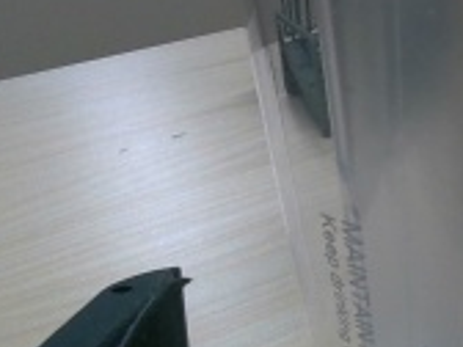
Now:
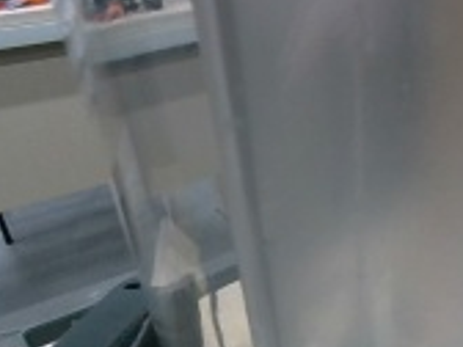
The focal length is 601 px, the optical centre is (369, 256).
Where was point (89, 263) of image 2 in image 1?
hidden
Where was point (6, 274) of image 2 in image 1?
hidden
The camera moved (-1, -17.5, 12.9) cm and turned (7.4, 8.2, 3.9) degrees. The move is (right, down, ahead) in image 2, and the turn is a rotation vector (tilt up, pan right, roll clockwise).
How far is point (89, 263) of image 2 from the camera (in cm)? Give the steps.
Same point in image 1: hidden, so can't triangulate
Depth ≈ 179.8 cm
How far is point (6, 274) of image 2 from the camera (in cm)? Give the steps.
Same point in image 1: hidden, so can't triangulate
Depth ≈ 174.7 cm
